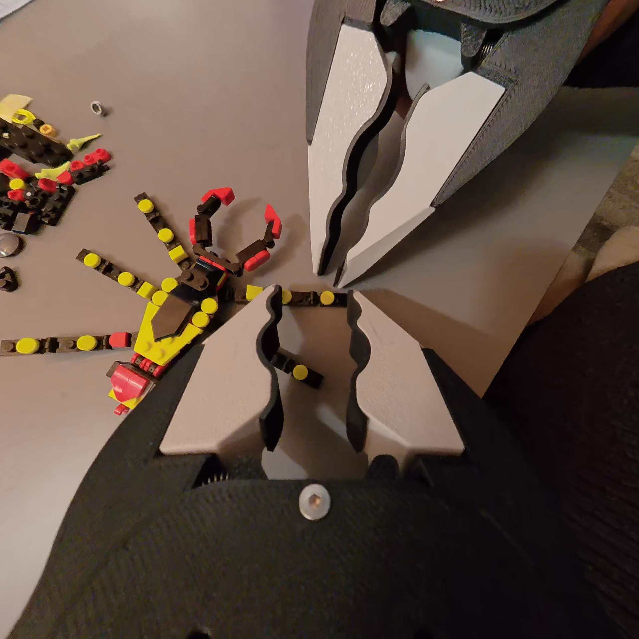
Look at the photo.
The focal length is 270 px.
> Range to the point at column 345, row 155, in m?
about 0.117 m
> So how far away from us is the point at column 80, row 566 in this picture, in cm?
about 4.5 cm
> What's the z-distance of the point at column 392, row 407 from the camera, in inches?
about 2.9 in
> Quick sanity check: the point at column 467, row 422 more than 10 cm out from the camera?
no
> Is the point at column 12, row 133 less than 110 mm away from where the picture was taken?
no
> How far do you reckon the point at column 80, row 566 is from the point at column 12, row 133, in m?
about 0.252 m
